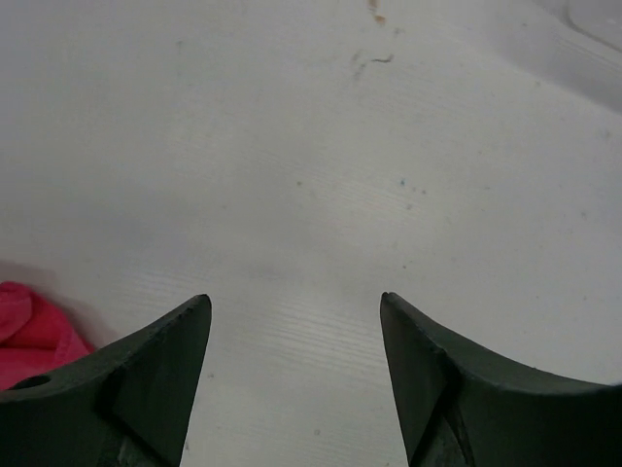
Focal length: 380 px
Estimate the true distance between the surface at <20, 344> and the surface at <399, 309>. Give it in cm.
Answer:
25.1cm
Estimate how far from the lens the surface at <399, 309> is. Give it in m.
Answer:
0.123m
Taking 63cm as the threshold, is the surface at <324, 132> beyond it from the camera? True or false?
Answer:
false
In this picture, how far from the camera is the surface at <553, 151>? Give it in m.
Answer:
0.301m
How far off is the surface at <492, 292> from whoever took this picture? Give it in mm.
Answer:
302mm
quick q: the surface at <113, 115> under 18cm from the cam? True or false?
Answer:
false
